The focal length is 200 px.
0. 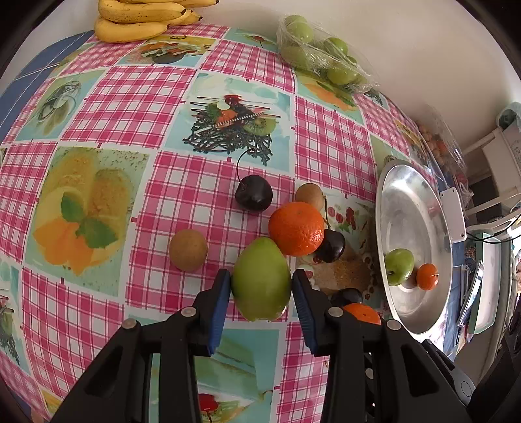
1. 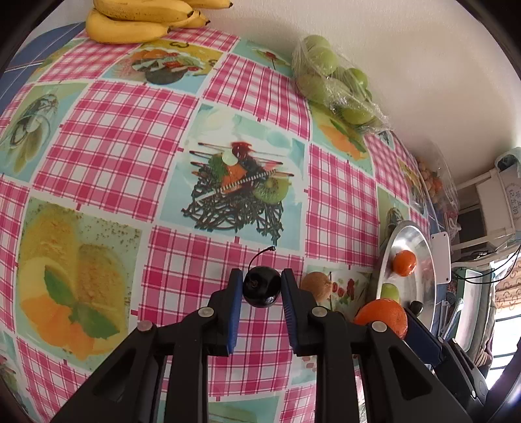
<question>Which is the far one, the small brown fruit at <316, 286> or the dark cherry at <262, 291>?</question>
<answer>small brown fruit</answer>
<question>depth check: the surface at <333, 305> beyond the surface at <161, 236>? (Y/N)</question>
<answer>Y</answer>
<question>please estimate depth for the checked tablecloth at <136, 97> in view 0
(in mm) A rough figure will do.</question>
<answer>147</answer>
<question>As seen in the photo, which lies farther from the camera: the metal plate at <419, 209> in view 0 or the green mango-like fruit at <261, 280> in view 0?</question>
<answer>metal plate</answer>
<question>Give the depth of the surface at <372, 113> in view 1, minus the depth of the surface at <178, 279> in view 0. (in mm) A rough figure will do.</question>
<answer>94</answer>
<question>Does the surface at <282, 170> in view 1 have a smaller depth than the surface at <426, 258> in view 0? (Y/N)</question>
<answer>Y</answer>
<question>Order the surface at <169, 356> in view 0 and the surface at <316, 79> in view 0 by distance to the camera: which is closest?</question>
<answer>surface at <169, 356> in view 0</answer>
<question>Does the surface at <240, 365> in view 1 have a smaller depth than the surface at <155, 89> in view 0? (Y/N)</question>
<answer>Y</answer>
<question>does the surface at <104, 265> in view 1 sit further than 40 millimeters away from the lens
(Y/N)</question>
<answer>Y</answer>
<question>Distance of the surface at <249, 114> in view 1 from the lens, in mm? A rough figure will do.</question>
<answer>178</answer>
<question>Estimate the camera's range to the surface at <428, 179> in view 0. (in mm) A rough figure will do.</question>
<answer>298</answer>
